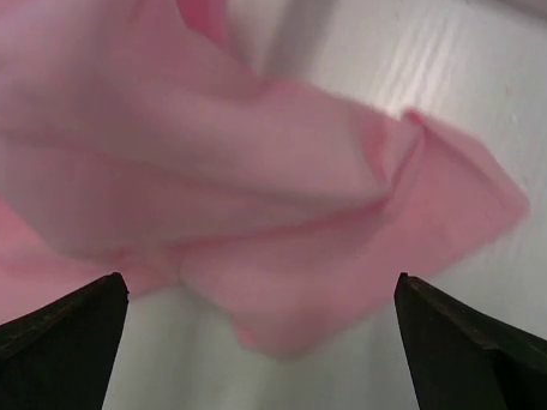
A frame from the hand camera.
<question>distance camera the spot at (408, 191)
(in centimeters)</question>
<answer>~21.4 centimeters.</answer>
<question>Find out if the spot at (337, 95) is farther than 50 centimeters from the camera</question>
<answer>No.</answer>
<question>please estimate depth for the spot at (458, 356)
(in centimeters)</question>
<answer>~9.6 centimeters.</answer>
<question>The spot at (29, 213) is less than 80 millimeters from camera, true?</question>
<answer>No.</answer>
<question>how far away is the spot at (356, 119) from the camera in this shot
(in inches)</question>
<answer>~8.7 inches.</answer>
